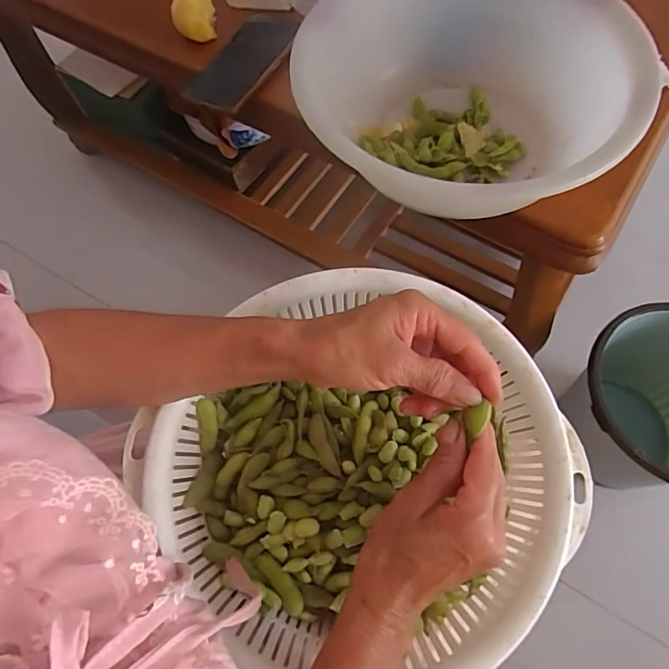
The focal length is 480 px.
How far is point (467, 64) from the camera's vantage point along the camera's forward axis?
1.711 ft

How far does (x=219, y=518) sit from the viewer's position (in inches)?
13.57

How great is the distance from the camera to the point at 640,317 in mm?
607

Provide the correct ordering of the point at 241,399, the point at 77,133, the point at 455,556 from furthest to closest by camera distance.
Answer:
the point at 77,133 → the point at 241,399 → the point at 455,556

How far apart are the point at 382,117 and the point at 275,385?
1.138 ft

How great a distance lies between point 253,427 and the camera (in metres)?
0.34

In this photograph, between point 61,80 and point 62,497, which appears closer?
point 62,497

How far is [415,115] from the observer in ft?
1.72

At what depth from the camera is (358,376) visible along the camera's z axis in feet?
0.86

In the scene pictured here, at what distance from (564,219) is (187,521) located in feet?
1.37

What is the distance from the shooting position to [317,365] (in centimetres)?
26.5

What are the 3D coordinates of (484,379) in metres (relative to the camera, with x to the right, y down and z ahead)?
(0.087, 0.026, 0.268)

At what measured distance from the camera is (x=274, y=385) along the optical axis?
34.3 centimetres

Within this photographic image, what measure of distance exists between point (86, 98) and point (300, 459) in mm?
1005

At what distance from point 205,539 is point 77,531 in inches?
5.87

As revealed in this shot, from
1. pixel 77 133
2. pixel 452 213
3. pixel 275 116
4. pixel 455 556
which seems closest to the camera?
pixel 455 556

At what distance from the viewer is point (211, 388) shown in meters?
0.30

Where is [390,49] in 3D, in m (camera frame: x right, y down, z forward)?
(0.061, -0.308, 0.509)

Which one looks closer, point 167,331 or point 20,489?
point 20,489

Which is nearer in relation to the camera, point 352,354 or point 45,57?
point 352,354

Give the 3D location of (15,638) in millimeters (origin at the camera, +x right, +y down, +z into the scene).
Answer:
(-113, 109, 182)

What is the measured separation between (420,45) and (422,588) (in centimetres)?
52.4

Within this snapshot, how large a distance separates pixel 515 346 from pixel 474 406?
8.2 centimetres
